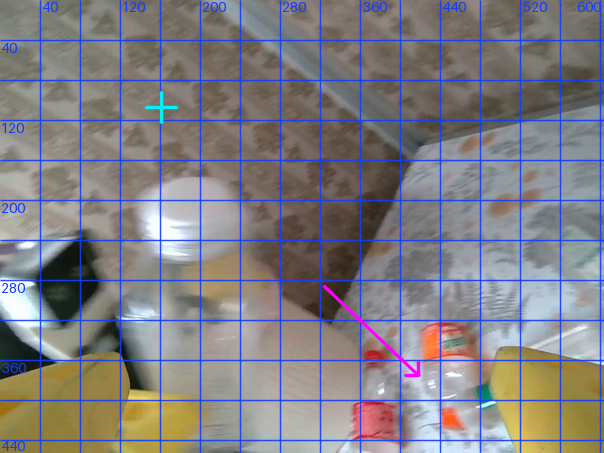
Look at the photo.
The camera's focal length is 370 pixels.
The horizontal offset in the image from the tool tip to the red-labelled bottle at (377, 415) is 9 cm right.
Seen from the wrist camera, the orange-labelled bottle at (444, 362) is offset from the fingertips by 16 cm right.
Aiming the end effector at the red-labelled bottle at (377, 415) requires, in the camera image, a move down.
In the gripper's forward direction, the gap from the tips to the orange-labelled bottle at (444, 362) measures 24 cm.
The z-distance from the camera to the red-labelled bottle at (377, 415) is 46 cm.
